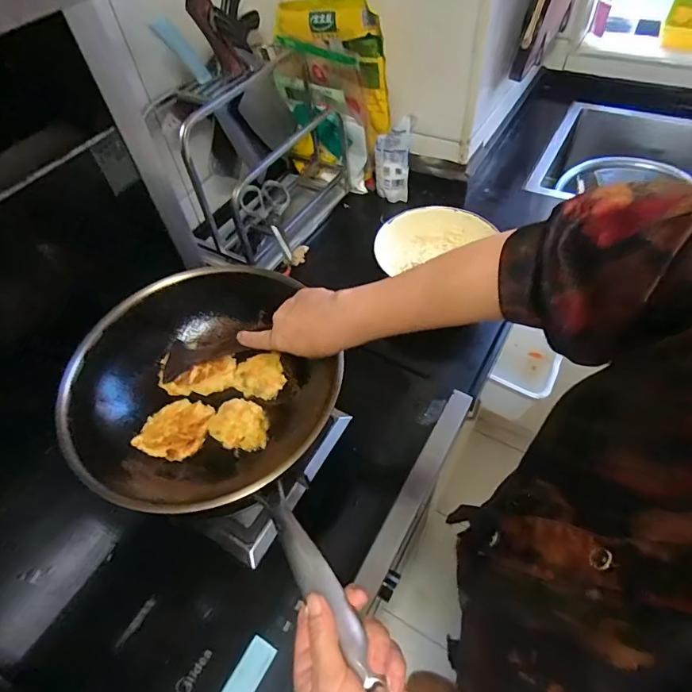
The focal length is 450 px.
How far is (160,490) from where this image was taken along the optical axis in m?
0.501

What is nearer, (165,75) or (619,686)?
(619,686)

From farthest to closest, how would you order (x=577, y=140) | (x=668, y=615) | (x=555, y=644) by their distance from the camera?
(x=577, y=140) > (x=555, y=644) > (x=668, y=615)

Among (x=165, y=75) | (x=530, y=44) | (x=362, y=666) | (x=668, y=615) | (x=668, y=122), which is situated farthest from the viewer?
(x=668, y=122)

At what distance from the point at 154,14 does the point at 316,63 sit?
0.262 m

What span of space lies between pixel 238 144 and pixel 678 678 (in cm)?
81.5

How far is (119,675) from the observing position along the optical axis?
524 millimetres

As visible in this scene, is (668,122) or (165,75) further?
(668,122)

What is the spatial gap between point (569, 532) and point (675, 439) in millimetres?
82

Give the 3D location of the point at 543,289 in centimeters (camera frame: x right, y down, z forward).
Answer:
(15.6, -4.5, 35.3)

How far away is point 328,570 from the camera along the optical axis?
14.48 inches

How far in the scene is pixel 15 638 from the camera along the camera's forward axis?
507 mm

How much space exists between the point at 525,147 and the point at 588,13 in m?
0.322

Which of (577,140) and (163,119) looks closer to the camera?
(163,119)

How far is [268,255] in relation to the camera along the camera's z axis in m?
0.803

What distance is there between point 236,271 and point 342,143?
1.367 ft

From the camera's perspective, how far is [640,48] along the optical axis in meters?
1.068

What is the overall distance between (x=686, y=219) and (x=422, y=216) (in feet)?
1.699

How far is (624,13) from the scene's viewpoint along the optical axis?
1090 mm

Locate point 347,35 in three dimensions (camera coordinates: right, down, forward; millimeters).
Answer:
(2, -548, 787)

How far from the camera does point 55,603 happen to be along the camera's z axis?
0.555m

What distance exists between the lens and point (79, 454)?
49.4 cm

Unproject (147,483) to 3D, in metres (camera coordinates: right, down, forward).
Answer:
(-0.225, 0.156, 0.506)
